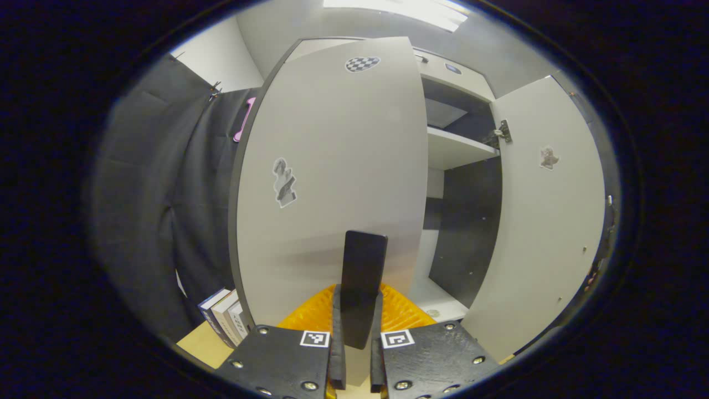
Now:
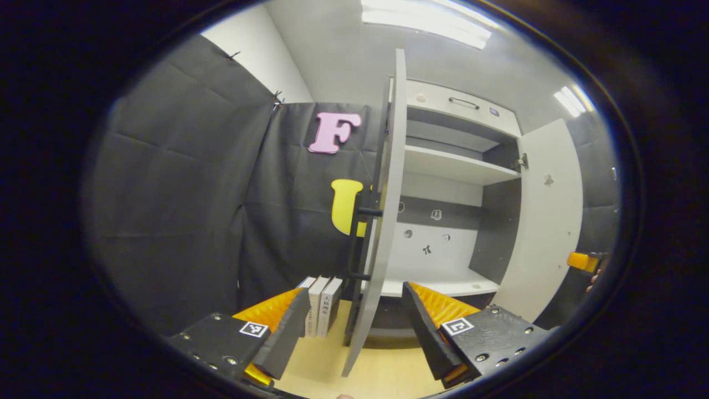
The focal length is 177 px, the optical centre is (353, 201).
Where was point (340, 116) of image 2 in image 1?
hidden
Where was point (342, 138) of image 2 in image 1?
hidden
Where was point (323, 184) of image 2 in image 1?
hidden
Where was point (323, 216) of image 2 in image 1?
hidden
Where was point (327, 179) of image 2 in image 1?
hidden
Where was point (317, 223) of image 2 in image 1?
hidden
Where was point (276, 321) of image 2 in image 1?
on the gripper
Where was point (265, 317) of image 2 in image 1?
on the gripper
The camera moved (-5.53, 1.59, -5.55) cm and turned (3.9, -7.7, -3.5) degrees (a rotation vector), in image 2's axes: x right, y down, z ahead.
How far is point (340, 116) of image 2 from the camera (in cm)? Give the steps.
Match in image 1: hidden, so can't triangulate
Depth ~ 63.8 cm
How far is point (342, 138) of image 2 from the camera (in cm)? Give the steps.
Match in image 1: hidden, so can't triangulate
Depth ~ 62.4 cm
